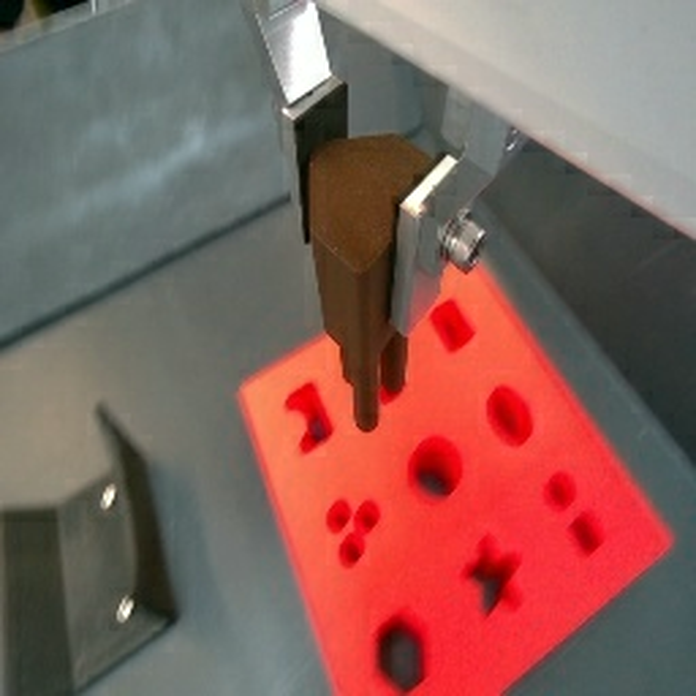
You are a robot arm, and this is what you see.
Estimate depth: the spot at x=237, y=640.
approx. 31.4 centimeters

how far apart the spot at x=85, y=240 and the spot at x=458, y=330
approx. 40.0 centimeters

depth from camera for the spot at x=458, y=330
approx. 37.7 centimeters

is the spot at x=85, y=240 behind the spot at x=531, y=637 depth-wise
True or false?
true

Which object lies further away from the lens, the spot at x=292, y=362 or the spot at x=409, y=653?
the spot at x=292, y=362

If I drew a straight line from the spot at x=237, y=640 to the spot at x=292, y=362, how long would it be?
approx. 16.4 centimeters

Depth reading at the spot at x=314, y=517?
approx. 29.9 centimeters

